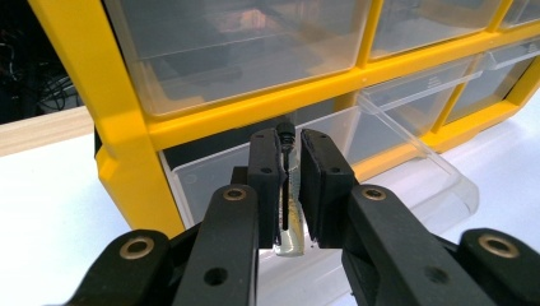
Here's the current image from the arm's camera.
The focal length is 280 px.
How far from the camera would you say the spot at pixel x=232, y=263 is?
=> 0.054 m
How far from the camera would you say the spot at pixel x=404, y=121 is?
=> 0.226 m
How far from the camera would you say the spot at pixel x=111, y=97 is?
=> 0.099 m
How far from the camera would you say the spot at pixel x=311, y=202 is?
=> 0.089 m
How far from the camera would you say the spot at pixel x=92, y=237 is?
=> 0.212 m
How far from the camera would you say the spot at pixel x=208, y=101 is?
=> 0.127 m
